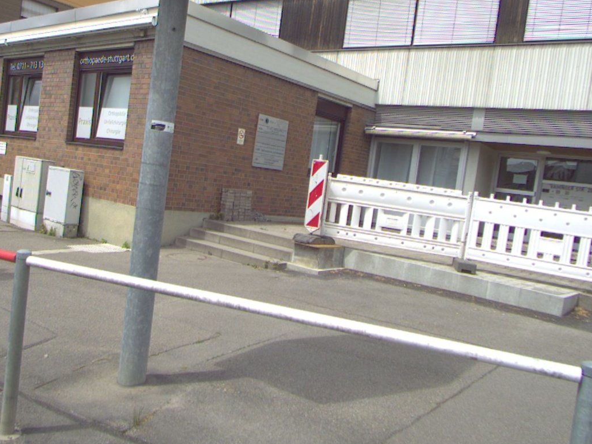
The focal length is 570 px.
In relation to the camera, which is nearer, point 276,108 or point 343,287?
point 343,287

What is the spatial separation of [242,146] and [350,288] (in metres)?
4.43

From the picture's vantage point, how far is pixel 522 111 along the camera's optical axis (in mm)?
13550

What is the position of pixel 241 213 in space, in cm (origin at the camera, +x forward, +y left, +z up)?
(1120, 111, 17)

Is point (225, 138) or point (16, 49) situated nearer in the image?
point (225, 138)

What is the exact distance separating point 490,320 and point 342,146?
8.04m

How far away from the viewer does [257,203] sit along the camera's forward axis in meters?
11.9

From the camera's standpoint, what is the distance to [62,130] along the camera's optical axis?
11.1m

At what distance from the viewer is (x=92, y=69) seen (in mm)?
10773

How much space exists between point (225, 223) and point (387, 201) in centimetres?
321

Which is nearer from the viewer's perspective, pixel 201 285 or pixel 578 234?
pixel 201 285

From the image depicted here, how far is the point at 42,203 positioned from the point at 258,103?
479 cm

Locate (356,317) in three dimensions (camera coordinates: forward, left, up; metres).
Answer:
(6.44, -0.65, -1.01)

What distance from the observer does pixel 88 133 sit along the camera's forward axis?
35.7ft

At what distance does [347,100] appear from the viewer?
46.3ft

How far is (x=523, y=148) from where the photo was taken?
14372 mm

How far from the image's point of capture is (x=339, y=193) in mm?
9161

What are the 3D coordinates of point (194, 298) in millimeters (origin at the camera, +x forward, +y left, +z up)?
(6510, 1193, -856)

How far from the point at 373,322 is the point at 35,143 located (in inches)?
353

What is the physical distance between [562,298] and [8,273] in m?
6.92

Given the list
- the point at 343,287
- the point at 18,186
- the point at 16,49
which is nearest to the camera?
the point at 343,287

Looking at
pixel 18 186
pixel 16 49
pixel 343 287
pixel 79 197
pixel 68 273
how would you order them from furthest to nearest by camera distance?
1. pixel 16 49
2. pixel 18 186
3. pixel 79 197
4. pixel 343 287
5. pixel 68 273

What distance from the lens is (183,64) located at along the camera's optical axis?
368 cm
